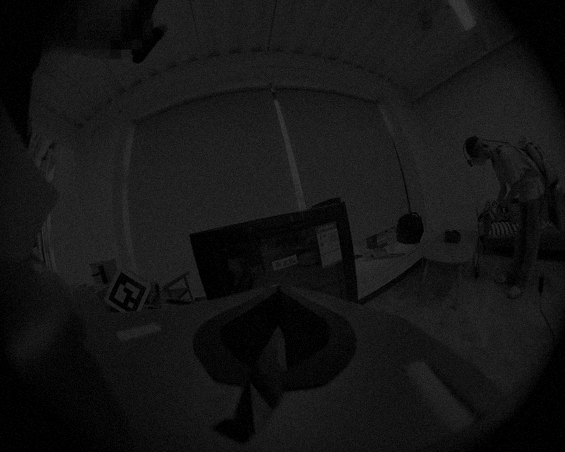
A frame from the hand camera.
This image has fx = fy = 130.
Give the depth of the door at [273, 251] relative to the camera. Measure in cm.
~31.6 cm

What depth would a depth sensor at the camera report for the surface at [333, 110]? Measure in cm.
~137.4 cm

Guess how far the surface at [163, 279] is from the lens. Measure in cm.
~103.2 cm

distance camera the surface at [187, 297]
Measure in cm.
~91.2 cm

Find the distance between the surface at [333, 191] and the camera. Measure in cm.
~135.6 cm

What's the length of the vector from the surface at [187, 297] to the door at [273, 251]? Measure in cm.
~111.7 cm

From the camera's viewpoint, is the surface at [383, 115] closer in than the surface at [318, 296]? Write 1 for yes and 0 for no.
0

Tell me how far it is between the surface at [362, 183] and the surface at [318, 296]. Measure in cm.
~174.9 cm

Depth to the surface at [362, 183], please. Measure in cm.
~144.2 cm

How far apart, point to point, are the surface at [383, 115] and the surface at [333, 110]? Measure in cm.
~114.4 cm

